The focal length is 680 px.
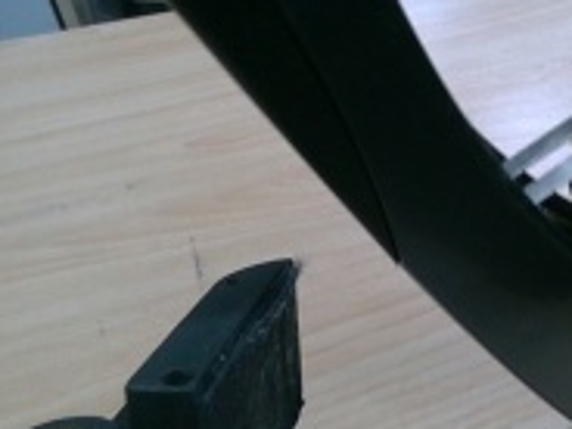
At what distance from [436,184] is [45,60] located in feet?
1.459

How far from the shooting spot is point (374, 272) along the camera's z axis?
0.299 m

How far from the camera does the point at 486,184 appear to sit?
94 millimetres

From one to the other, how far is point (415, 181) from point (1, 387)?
23.6 centimetres

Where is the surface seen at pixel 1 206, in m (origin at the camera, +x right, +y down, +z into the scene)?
(-0.136, -0.003, 0.371)

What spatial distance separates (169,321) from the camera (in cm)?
29.4

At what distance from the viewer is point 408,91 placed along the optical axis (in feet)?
0.272

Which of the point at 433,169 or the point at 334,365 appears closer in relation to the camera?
the point at 433,169

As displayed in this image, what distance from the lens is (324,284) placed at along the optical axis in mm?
298

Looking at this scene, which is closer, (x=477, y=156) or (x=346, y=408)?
(x=477, y=156)

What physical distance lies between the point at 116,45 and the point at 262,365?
0.449 meters

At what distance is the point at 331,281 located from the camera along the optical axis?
298mm

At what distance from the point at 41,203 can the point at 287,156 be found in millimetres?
123

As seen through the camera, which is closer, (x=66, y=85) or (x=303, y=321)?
(x=303, y=321)

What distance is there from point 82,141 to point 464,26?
262mm

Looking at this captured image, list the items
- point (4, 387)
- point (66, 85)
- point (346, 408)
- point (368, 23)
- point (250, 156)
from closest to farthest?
point (368, 23)
point (346, 408)
point (4, 387)
point (250, 156)
point (66, 85)

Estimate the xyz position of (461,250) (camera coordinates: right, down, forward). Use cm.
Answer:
(2.7, 0.5, 10.2)

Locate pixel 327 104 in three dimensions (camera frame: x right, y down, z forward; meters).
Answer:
(0.005, -0.013, 0.083)

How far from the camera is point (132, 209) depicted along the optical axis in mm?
357

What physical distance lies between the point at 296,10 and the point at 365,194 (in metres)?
0.028

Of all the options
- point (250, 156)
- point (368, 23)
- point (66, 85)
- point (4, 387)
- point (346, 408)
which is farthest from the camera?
point (66, 85)

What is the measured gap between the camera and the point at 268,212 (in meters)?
0.340

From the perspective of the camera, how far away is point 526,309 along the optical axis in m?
0.113
